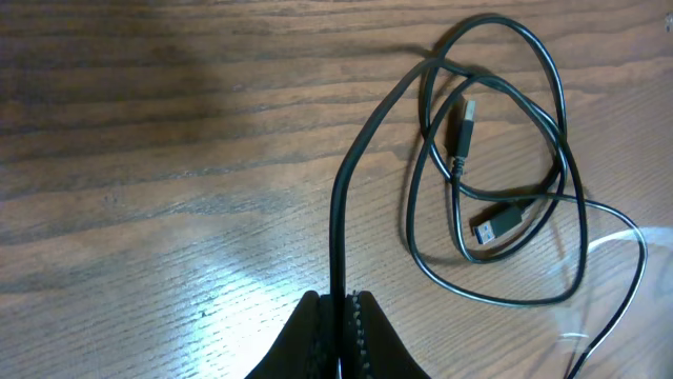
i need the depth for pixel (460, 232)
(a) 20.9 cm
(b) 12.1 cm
(a) 20.9 cm
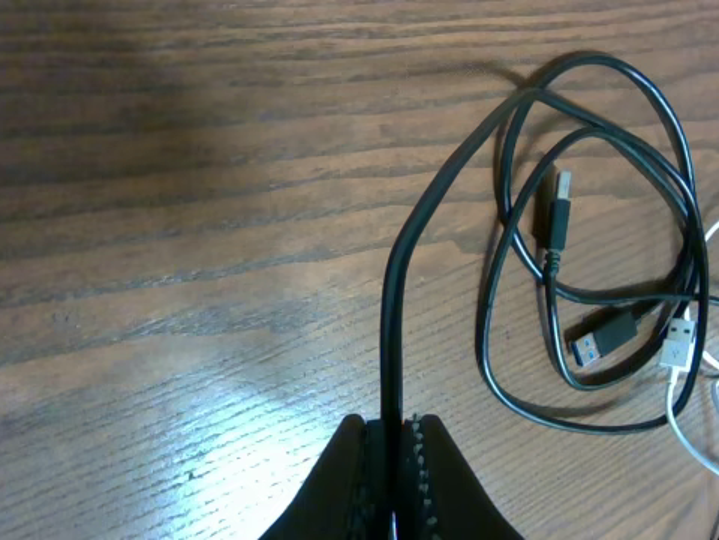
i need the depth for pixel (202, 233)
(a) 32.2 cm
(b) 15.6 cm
(b) 15.6 cm
